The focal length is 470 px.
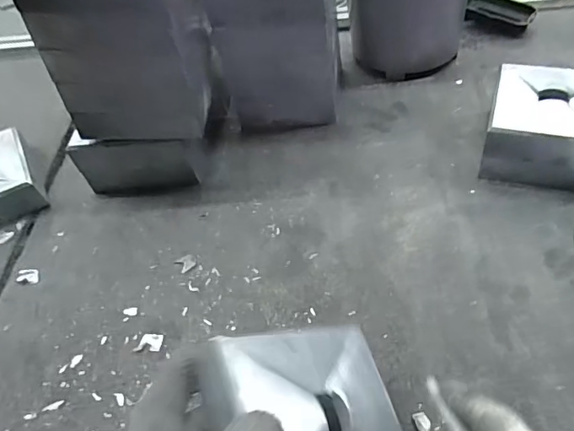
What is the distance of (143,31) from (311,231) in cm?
24.7

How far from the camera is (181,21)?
0.49 m

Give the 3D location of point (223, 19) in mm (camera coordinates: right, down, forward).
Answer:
(-66, -217, 564)

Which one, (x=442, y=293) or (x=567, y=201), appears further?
(x=567, y=201)

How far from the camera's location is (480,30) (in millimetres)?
736

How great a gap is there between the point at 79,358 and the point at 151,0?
333 mm

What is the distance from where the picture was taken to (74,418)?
1.388ft

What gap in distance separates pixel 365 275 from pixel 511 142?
21.0cm

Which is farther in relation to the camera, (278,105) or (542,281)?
(278,105)

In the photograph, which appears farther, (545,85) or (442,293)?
(545,85)

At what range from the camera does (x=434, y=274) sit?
447mm

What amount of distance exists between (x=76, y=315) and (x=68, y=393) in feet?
0.27

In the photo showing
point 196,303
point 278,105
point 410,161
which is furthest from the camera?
point 278,105

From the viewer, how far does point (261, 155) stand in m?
0.62

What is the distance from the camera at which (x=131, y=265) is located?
528 mm

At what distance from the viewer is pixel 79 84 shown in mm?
521

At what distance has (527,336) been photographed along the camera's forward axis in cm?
38.6

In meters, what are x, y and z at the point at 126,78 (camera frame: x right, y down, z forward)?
(-0.155, -0.134, 0.511)

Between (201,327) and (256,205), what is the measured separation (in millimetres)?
162

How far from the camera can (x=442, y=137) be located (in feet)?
1.92

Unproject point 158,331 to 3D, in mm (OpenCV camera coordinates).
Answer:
(-121, 113, 467)

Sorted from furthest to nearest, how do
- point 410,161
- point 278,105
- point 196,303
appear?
point 278,105, point 410,161, point 196,303

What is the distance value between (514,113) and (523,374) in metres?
0.28
